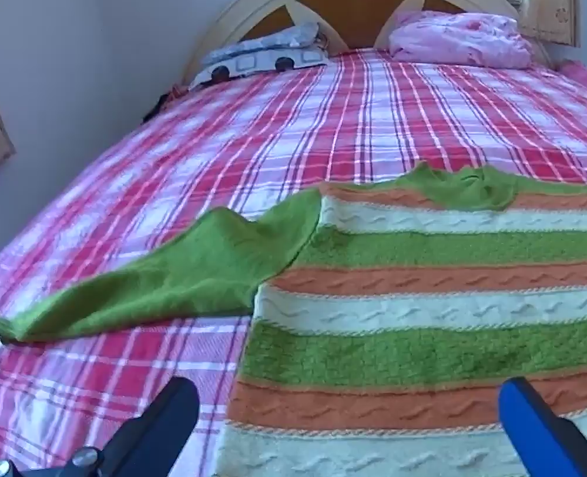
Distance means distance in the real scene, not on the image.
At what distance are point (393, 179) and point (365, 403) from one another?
0.939ft

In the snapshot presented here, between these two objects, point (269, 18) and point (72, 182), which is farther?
point (269, 18)

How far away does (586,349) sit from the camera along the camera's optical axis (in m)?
0.180

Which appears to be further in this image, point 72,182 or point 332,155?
point 72,182

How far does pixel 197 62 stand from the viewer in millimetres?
1690

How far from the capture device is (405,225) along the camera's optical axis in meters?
0.347

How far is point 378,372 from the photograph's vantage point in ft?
0.719

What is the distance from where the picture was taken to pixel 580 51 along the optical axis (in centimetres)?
123.4

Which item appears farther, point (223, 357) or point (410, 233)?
point (410, 233)

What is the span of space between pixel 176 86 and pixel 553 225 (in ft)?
6.041

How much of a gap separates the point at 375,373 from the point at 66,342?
30.6 cm

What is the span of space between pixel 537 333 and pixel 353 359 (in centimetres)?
13.6

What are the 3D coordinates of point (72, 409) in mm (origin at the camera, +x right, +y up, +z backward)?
(-195, -135, -238)

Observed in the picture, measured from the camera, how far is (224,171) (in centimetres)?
55.0

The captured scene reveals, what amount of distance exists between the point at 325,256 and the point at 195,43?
1.783m

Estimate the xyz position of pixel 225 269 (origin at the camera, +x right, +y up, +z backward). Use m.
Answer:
(-0.065, -0.028, -0.342)

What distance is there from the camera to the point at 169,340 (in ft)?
0.943

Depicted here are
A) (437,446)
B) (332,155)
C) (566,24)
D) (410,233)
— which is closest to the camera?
(437,446)

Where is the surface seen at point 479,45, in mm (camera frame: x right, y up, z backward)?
(650, 742, -1064)

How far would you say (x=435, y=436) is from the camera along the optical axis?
0.560ft

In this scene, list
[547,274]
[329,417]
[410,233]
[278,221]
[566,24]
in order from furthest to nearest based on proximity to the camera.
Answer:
[566,24] → [278,221] → [410,233] → [547,274] → [329,417]

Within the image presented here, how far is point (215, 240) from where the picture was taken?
0.361m

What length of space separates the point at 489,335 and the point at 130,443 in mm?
230
